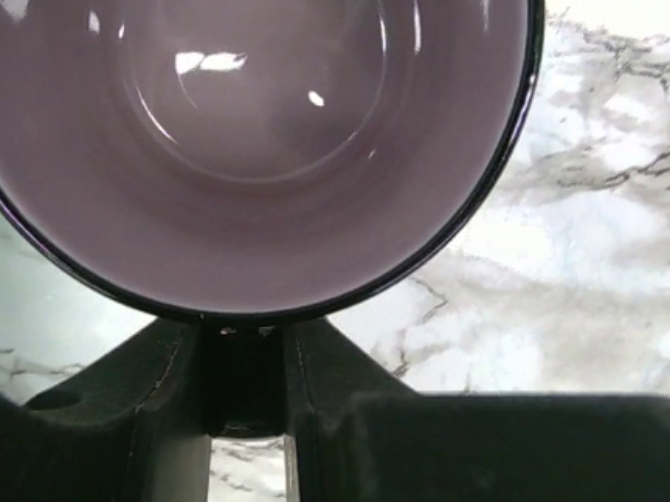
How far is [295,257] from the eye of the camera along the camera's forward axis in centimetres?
11.1

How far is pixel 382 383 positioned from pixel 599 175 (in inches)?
5.36

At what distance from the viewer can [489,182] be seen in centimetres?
9.5

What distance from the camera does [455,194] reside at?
9.9 cm

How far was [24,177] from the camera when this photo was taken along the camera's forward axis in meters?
0.093

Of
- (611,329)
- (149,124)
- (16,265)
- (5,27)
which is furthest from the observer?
(611,329)

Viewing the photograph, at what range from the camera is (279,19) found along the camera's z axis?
0.455 ft

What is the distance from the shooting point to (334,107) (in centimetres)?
14.2

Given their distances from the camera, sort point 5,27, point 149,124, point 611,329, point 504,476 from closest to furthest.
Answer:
point 504,476
point 5,27
point 149,124
point 611,329

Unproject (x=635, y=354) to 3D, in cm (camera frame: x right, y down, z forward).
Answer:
(10.0, 3.4, 21.6)

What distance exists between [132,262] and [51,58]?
0.044 m

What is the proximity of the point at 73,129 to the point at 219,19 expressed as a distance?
47 millimetres

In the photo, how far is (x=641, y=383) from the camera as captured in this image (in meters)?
0.221

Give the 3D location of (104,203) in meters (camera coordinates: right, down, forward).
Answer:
(-0.042, -0.009, 0.107)

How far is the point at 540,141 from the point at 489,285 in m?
0.049

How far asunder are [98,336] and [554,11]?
0.571ft

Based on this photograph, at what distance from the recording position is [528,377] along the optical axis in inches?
8.57

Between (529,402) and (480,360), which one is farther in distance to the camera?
(480,360)

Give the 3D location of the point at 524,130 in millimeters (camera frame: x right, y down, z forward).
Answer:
(56, -36, 184)

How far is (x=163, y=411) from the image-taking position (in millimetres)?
72

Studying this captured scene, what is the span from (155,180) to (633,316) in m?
0.165

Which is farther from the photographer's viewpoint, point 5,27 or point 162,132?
point 162,132

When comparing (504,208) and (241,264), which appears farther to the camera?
(504,208)
